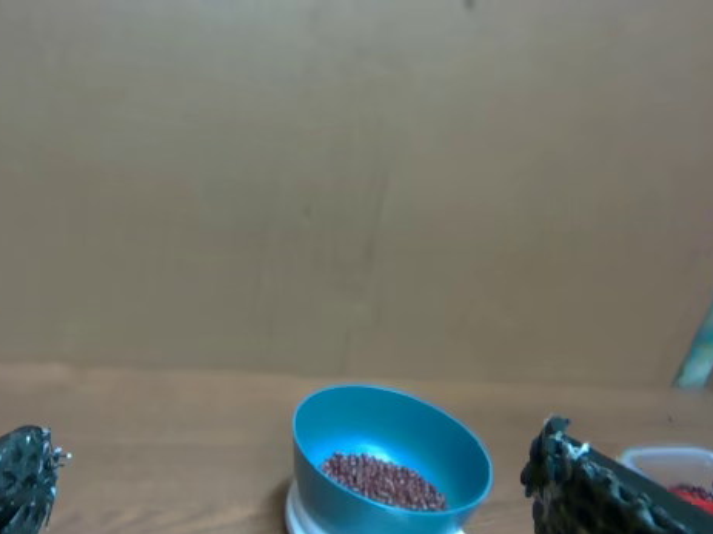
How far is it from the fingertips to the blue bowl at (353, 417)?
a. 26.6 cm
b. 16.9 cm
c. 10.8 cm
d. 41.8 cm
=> d. 41.8 cm
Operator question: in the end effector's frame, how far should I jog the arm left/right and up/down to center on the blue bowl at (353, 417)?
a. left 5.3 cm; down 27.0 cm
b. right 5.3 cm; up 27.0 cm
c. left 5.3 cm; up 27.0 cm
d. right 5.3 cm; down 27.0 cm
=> d. right 5.3 cm; down 27.0 cm
